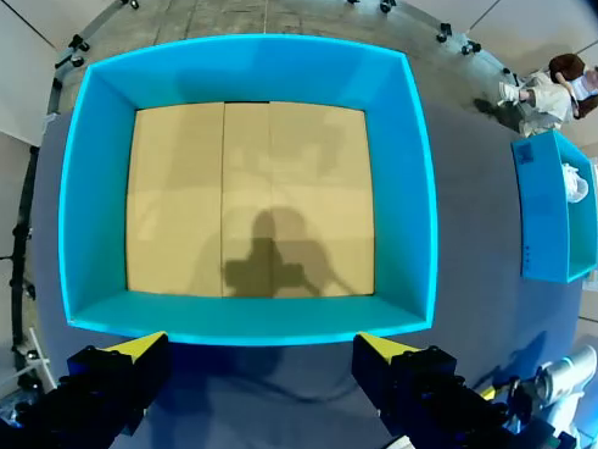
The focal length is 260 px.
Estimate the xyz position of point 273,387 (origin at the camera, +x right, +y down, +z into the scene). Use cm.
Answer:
(-3.1, 24.2, 32.9)

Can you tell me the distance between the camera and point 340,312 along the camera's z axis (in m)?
0.27

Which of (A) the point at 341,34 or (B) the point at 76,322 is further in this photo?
(A) the point at 341,34

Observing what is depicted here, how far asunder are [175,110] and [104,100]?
0.12 meters

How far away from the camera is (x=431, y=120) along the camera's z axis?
1.295 ft

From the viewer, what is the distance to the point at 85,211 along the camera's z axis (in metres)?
0.21

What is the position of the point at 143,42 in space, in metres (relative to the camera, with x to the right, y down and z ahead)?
(-0.909, -1.173, 1.086)

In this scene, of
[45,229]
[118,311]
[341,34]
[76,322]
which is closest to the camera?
[76,322]

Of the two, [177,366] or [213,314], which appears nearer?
[213,314]

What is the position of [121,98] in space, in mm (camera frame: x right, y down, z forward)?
(-240, -185, 266)

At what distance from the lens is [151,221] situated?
315 millimetres

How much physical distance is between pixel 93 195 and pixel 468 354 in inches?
26.38

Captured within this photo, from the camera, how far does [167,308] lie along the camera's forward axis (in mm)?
254

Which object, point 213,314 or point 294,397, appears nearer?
point 213,314

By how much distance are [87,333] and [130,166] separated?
28.6 centimetres

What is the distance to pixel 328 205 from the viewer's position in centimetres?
35.2

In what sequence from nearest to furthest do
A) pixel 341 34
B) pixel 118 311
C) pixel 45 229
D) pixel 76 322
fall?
pixel 76 322 < pixel 118 311 < pixel 45 229 < pixel 341 34

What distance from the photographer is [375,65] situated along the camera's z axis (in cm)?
25.7

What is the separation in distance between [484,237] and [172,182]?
1.776ft

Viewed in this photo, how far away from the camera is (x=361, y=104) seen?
0.35 metres

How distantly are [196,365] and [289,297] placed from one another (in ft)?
0.57

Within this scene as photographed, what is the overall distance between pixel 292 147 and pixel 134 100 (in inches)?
9.72

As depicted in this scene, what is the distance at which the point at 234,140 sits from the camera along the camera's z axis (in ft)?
1.11
